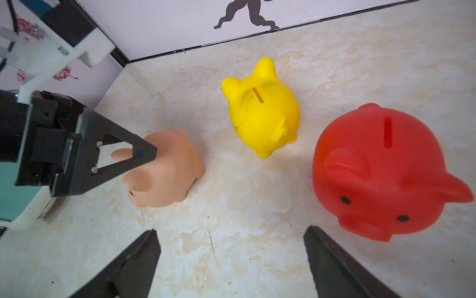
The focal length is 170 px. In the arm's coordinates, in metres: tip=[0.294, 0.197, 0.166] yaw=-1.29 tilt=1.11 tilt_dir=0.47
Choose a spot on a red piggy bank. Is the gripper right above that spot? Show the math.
Red piggy bank: at (384, 184)
Going straight down, the gripper lands at: (275, 256)
Error right in the picture ≈ 0.104 m
Error up in the picture ≈ 0.038 m
Picture right, in the arm's axes = (cos(yaw), sin(yaw)) = (cos(-1.29), sin(-1.29)) = (0.277, -0.961)
Picture up, in the arm's axes = (-sin(yaw), cos(yaw)) = (0.961, 0.277)
Move = error right × picture right + error up × picture up = 0.104 × (0.277, -0.961) + 0.038 × (0.961, 0.277) = (0.065, -0.089) m
Target = tip + move = (0.294, 0.197) + (0.065, -0.089) = (0.359, 0.108) m
Distance to move = √(0.065² + (-0.089)²) = 0.110 m
Lined up (within 0.02 m)? 0.110 ≥ 0.02, so no
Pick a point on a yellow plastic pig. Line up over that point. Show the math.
Yellow plastic pig: at (263, 106)
Going straight down, the gripper lands at: (275, 256)
Error right in the picture ≈ 0.020 m, after correcting for the viewing angle (in raw pixels, the point is left of the landing spot)
Error up in the picture ≈ 0.145 m
Picture right, in the arm's axes = (cos(yaw), sin(yaw)) = (cos(-1.29), sin(-1.29)) = (0.277, -0.961)
Picture up, in the arm's axes = (-sin(yaw), cos(yaw)) = (0.961, 0.277)
Move = error right × picture right + error up × picture up = 0.020 × (0.277, -0.961) + 0.145 × (0.961, 0.277) = (0.145, 0.021) m
Target = tip + move = (0.294, 0.197) + (0.145, 0.021) = (0.439, 0.218) m
Distance to move = √(0.145² + 0.021²) = 0.147 m
Lined up already (within 0.02 m)? 0.147 ≥ 0.02, so no
